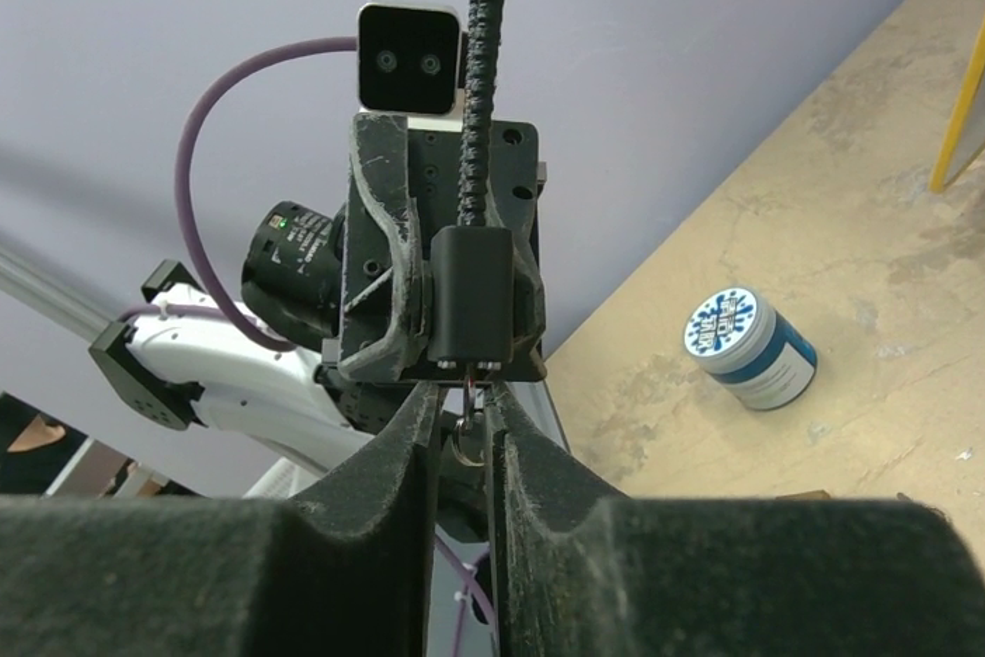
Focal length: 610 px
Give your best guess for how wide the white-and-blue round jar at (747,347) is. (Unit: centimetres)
The white-and-blue round jar at (747,347): about 6.0 centimetres.
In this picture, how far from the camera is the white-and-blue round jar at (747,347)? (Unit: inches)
It's about 16.0 inches away.
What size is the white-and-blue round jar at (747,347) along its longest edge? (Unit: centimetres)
I'd say 9.2 centimetres.
